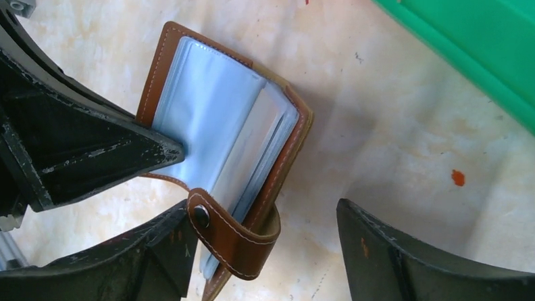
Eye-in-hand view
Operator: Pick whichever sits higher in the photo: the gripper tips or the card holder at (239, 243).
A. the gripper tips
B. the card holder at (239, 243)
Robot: A
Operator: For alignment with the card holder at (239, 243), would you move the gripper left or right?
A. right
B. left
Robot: B
